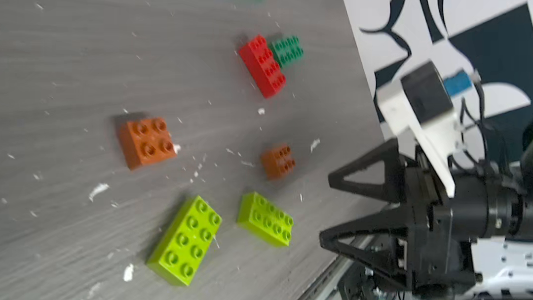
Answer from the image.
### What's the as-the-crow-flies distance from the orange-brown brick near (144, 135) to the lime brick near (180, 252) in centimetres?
around 9 cm

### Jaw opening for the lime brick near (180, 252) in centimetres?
around 4 cm

